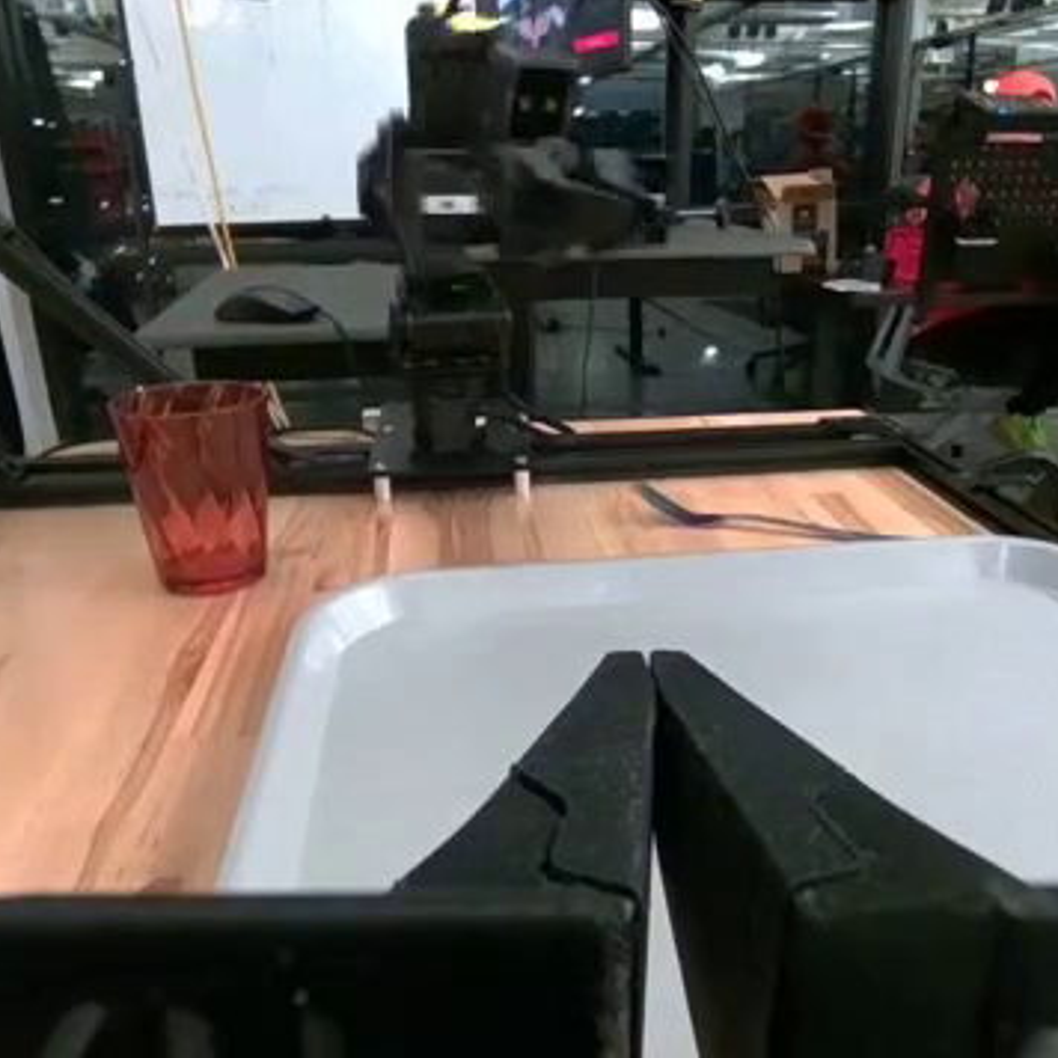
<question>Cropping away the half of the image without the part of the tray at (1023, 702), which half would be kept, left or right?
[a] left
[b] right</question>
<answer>b</answer>
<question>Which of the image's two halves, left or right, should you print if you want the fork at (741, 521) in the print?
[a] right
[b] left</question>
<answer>a</answer>
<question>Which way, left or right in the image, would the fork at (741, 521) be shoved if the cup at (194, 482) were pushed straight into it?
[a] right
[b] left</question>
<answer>a</answer>
